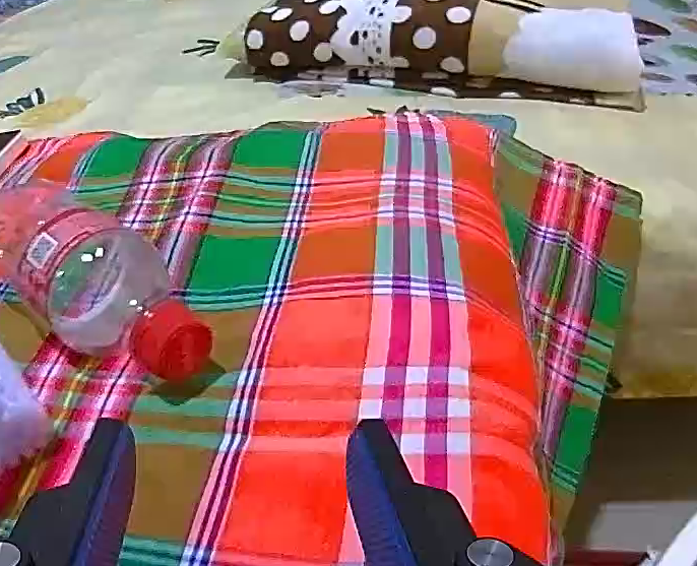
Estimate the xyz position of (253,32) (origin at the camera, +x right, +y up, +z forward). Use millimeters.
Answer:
(-109, 311, 722)

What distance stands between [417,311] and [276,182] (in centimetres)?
14.2

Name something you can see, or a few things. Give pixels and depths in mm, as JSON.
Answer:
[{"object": "bottle", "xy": [98, 279], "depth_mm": 252}, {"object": "polka-dot pillow", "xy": [382, 25], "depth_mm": 674}, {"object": "foam sleeve", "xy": [1, 417], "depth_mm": 216}]

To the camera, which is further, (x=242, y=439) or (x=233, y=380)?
(x=233, y=380)

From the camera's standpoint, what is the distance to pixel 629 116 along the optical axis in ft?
2.022

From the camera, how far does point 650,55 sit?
77.8 cm

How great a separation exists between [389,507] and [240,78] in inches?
29.62

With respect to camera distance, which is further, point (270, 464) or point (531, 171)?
point (531, 171)

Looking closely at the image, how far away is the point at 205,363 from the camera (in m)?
0.263

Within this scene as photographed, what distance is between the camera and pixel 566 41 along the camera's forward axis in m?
0.618

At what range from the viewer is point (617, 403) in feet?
1.985

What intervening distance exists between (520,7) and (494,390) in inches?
21.68

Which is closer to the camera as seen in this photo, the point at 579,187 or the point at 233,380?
the point at 233,380

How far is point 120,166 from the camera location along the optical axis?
15.49 inches

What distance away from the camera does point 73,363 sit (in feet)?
0.882

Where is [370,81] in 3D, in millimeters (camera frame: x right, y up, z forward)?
(31, 238, 718)

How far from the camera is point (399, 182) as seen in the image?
14.22 inches

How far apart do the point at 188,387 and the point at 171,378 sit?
0.043 feet
